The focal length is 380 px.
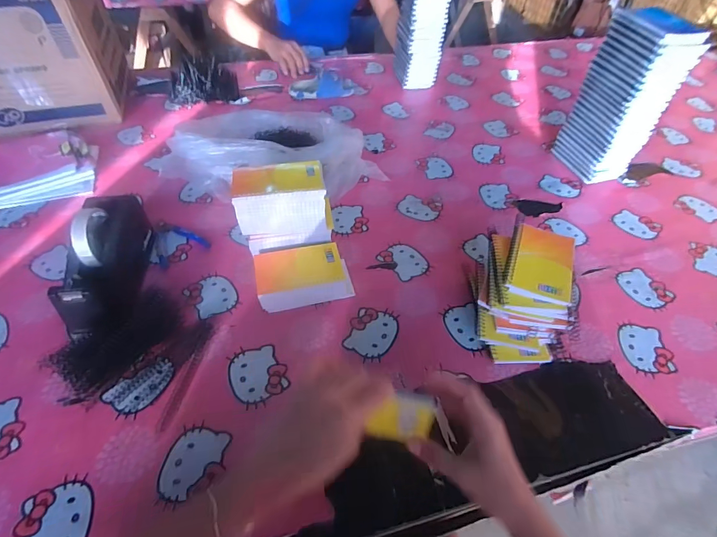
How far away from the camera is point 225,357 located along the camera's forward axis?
1.769 ft

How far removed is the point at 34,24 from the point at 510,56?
4.276 feet

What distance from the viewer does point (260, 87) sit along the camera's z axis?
107.7 cm

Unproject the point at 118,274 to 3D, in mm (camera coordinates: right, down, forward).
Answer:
(-354, 9, 567)

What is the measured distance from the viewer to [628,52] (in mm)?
696

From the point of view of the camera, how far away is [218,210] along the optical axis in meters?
0.737

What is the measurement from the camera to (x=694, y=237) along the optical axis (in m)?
0.743

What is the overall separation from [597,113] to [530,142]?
0.172 meters

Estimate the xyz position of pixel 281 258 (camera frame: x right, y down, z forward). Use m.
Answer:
(-0.119, -0.016, 0.596)

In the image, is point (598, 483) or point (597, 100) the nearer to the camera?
point (597, 100)

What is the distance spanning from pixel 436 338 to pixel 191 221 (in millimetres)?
491

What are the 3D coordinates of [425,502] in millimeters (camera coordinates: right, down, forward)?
(77, 270, 443)

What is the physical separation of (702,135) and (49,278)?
1.488 m

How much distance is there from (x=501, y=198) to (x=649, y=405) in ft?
1.434

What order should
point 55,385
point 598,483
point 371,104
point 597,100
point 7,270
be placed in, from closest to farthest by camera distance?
point 55,385 < point 7,270 < point 597,100 < point 371,104 < point 598,483

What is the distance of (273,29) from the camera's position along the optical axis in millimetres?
1298

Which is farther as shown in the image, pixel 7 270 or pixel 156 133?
pixel 156 133

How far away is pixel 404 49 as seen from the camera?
1.055 metres

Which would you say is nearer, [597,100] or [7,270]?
[7,270]

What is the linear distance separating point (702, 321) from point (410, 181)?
1.815 feet

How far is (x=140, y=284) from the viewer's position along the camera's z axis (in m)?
0.601

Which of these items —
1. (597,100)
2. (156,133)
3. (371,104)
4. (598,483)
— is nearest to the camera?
(597,100)

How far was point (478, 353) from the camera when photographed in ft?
1.832
